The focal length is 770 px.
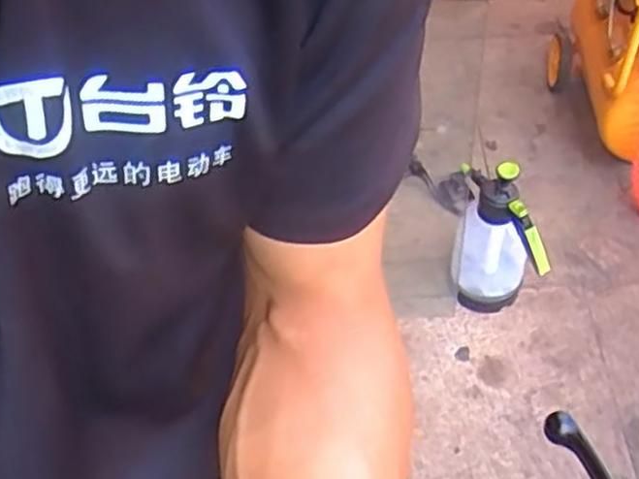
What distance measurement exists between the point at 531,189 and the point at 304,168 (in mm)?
1496

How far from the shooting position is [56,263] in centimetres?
26.3

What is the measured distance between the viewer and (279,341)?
0.363m

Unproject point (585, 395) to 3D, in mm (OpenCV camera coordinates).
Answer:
(474, 278, 1362)

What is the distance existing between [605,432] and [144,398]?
1127 millimetres

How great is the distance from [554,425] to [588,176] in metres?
1.495

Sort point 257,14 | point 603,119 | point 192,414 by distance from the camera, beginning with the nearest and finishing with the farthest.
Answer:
1. point 257,14
2. point 192,414
3. point 603,119

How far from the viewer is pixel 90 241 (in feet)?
0.860

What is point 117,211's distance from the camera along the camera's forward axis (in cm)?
25.8

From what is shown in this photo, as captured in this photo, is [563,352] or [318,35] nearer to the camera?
[318,35]

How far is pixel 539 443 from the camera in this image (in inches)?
50.95

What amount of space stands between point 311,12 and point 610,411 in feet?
4.202

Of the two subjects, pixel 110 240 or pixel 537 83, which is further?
pixel 537 83

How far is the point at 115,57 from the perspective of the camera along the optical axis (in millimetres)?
228

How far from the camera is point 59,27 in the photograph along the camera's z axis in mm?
214

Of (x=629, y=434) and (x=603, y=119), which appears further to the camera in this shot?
(x=603, y=119)

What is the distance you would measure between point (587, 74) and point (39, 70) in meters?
1.618

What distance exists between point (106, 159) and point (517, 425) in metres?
1.208

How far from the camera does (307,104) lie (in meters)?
0.267

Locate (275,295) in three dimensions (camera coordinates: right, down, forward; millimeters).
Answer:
(-21, 26, 363)

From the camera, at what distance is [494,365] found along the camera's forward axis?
1423 mm

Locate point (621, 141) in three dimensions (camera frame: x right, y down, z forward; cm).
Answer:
(61.6, -20.1, 155.9)

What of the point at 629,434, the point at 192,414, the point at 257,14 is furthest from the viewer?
the point at 629,434
